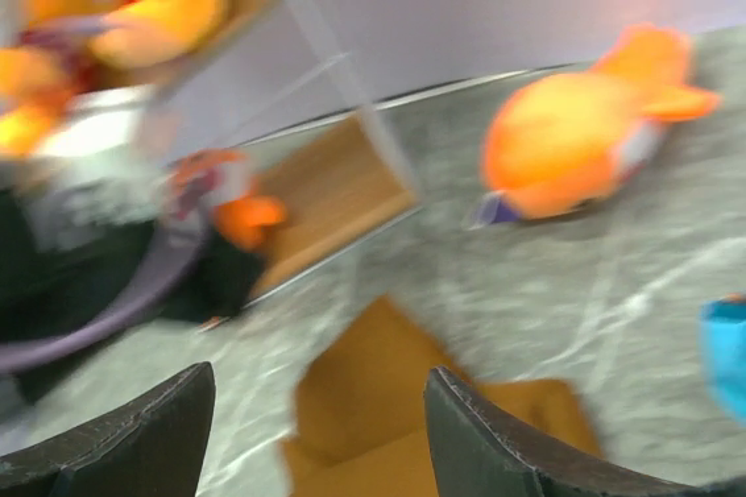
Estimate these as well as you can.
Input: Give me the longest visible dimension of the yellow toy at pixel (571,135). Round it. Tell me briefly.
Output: around 0.18 m
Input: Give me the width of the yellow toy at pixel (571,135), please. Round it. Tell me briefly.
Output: roughly 0.10 m
